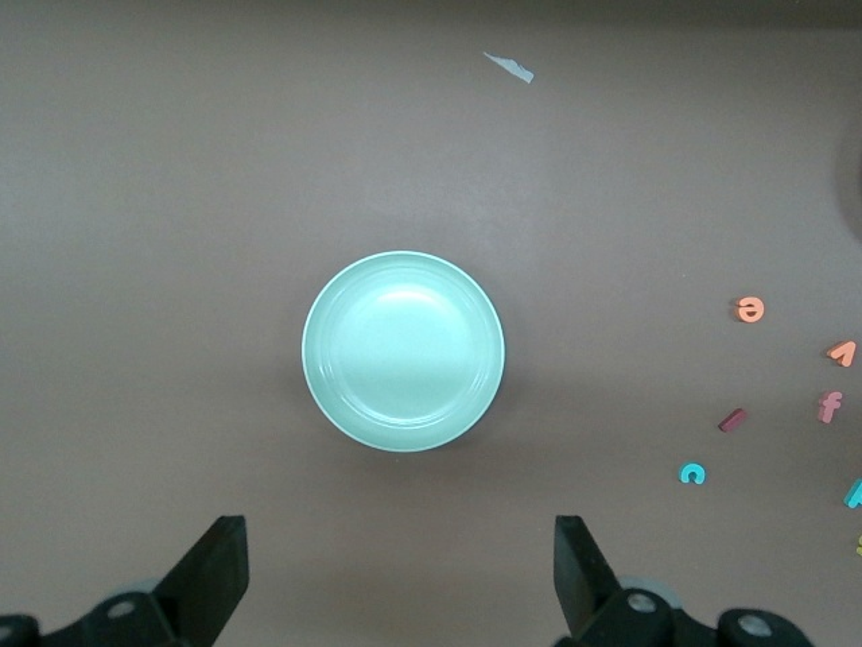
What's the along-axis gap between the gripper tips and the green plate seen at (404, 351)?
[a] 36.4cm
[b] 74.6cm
a
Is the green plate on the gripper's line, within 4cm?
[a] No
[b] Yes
b
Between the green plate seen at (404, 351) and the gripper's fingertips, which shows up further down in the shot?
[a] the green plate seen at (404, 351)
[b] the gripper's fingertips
b
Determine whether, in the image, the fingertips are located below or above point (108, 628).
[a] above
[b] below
a
